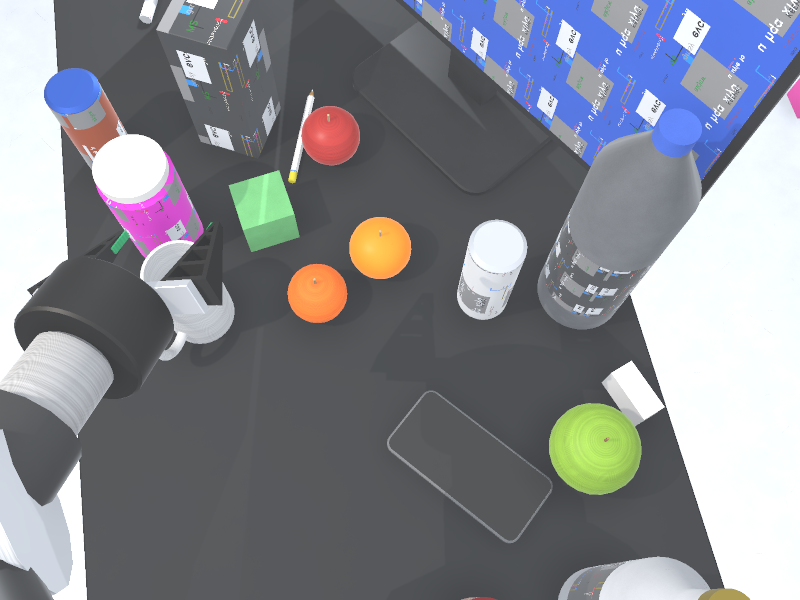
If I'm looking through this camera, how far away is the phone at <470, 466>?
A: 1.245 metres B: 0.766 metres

B: 0.766 metres

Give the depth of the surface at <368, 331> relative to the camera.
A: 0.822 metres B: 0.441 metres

A: 0.822 metres

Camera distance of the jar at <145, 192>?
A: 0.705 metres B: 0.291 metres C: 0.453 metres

A: 0.705 metres

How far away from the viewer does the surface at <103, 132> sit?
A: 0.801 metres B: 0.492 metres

A: 0.801 metres

